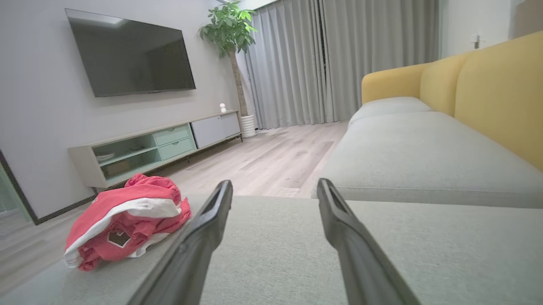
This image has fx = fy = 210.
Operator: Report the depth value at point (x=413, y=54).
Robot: ~2.773 m.
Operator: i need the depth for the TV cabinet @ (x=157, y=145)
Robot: ~2.014 m.
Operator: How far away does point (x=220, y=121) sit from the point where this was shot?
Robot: ~2.755 m.
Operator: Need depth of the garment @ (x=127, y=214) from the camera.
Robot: ~0.334 m.
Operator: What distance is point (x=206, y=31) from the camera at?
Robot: ~2.880 m.
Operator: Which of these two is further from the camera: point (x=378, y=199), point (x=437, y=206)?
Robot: Point (x=378, y=199).
